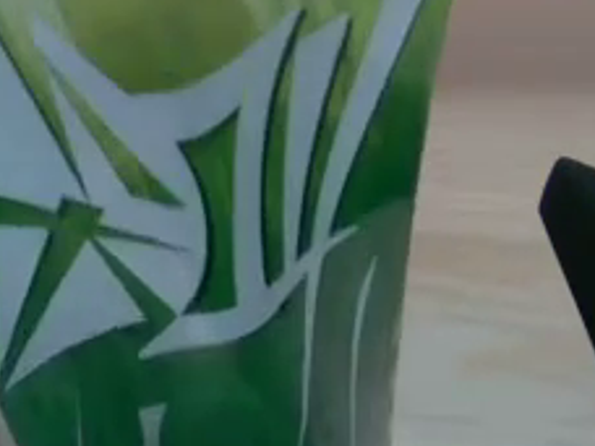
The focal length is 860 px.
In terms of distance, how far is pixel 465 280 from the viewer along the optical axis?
0.23 m

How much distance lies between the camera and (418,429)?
7.57 inches

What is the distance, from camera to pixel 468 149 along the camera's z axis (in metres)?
0.27

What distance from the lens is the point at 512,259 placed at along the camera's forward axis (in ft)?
0.76

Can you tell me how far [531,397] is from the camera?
19.9 centimetres

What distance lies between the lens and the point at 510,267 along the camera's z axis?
23.0cm

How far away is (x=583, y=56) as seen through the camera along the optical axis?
0.31m

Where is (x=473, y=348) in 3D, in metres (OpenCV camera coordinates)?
(0.040, 0.030, 0.210)

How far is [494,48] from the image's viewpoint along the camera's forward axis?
313 millimetres

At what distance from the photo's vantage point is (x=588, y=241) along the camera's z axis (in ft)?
0.39

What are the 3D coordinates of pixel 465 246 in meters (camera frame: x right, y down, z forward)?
(0.043, 0.006, 0.236)
